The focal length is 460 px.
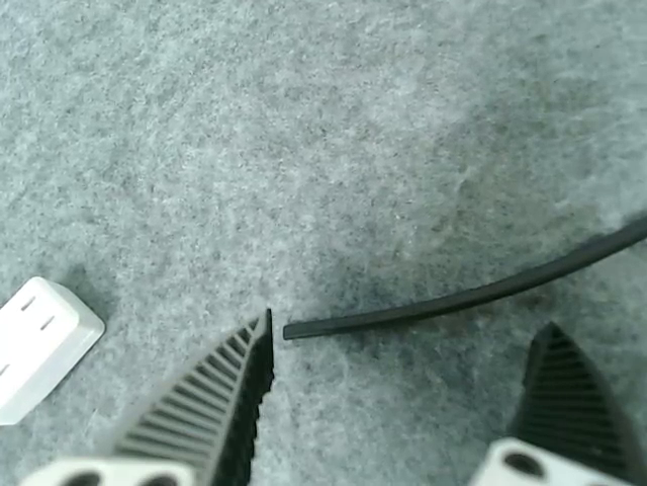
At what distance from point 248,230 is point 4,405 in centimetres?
10.9

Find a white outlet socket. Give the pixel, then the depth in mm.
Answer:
[35, 339], 169 mm

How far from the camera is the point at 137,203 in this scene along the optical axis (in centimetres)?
19.3

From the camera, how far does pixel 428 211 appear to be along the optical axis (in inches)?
6.12

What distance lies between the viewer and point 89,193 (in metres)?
0.20

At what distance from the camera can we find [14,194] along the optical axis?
216 mm

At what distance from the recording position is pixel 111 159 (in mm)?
202

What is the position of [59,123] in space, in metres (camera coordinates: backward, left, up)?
(-0.217, 0.125, 0.057)

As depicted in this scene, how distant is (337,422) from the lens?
149 millimetres

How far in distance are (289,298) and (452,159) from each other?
2.95 inches

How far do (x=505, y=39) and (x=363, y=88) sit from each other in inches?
2.03

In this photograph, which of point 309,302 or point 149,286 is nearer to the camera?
point 309,302

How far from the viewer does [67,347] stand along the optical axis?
6.82 inches

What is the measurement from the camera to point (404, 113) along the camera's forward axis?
0.543ft

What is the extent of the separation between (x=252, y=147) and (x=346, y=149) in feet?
0.13

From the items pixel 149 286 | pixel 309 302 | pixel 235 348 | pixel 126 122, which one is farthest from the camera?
pixel 126 122

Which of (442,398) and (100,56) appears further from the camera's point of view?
(100,56)

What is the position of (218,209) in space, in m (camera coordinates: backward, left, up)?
(-0.181, 0.041, 0.014)

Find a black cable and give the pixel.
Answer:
[455, 298]
